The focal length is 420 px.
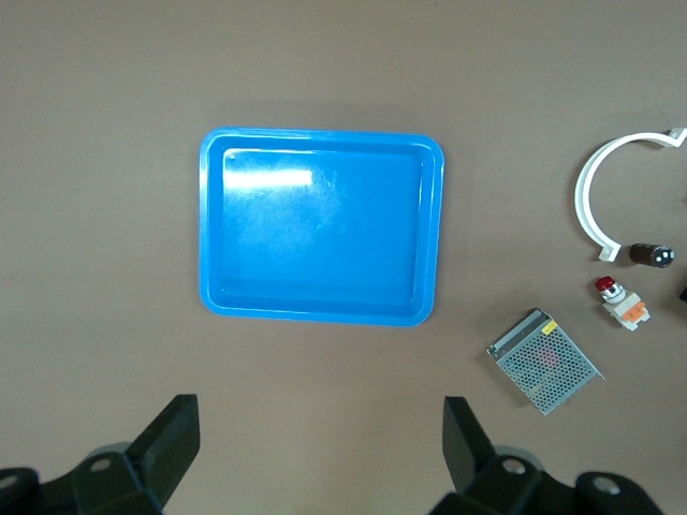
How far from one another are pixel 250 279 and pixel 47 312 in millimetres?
324

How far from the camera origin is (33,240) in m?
0.621

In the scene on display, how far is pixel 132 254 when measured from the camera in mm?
619

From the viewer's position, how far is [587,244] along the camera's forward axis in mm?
593

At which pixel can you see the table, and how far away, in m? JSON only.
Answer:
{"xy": [318, 429], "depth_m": 0.646}

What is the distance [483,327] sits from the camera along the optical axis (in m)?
0.615

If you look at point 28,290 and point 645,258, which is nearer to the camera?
point 645,258

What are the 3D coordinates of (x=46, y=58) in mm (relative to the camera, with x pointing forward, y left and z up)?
(585, 425, 288)

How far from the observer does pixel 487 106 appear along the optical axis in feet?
1.878

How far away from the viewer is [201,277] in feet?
1.943

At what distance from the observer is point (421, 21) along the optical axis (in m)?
0.560

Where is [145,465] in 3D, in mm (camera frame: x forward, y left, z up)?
(114, 56, -56)

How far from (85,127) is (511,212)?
0.625 meters

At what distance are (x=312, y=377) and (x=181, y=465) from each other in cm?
50.9

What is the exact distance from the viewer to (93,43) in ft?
1.901

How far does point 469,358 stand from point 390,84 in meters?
0.413

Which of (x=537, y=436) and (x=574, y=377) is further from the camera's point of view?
(x=537, y=436)
